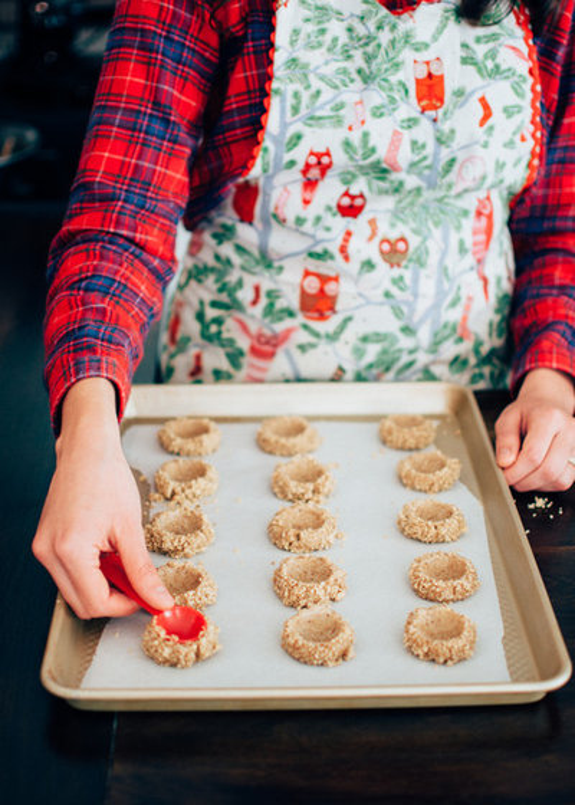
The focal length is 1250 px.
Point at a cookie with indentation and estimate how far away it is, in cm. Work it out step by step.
Pixel: (177, 647)
Edges: (143, 646), (220, 646)
Apparent span = 220 - 143 = 77 px
True span ≈ 4.9 cm
Depth = focal length * true span / apparent span = 1250 * 4.9 / 77 = 79.5 cm
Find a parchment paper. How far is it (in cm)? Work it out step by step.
Pixel: (355, 555)
Edges: (108, 624), (490, 564)
Apparent span = sqrt((490 - 108)^2 + (624 - 564)^2) = 387 px
True span ≈ 27.1 cm
Depth = focal length * true span / apparent span = 1250 * 27.1 / 387 = 87.5 cm
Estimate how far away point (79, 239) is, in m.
0.927
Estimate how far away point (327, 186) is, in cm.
100.2
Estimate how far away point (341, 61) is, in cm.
96.4
